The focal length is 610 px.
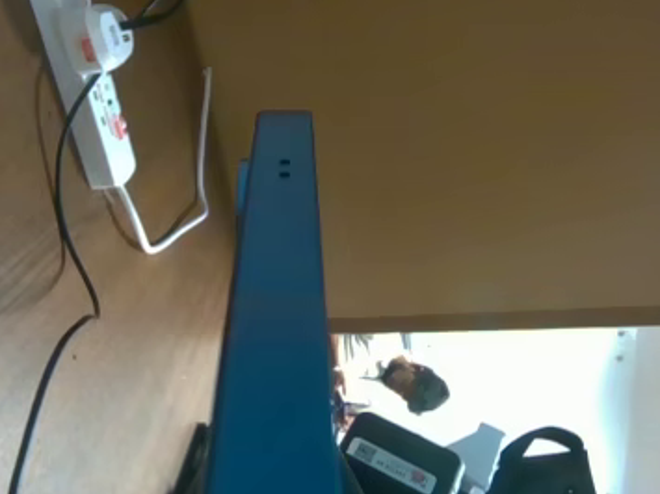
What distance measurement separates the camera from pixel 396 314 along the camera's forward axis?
101.5 cm

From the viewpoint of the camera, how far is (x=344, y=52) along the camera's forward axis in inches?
33.71

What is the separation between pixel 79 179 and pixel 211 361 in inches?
14.05

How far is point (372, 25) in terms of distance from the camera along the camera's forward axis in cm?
83.7

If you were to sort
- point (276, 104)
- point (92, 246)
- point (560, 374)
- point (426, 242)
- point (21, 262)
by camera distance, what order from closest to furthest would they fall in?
1. point (21, 262)
2. point (92, 246)
3. point (276, 104)
4. point (426, 242)
5. point (560, 374)

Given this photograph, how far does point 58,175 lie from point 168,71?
12.49 inches

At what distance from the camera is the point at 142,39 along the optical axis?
680 millimetres

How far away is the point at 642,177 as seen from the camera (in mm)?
874

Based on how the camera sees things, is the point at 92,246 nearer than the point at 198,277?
Yes

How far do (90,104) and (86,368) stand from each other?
0.730ft

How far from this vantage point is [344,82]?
873mm

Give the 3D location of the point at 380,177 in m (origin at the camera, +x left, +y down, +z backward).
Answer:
(-0.074, -0.105, -0.923)

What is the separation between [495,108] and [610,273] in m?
0.32

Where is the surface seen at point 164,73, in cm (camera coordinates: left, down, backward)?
(20.5, -21.4, -73.5)

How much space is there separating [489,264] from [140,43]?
0.60m

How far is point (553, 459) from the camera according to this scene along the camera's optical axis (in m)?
0.29

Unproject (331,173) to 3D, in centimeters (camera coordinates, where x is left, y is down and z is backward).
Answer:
(-0.1, -11.2, -93.0)

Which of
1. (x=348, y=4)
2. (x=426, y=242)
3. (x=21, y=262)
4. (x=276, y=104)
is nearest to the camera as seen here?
(x=21, y=262)

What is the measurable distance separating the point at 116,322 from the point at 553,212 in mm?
650

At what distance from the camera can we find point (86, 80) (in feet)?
1.63

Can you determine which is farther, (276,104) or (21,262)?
(276,104)

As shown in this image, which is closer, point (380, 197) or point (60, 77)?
point (60, 77)

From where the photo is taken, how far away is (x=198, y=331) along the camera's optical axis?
2.482 ft
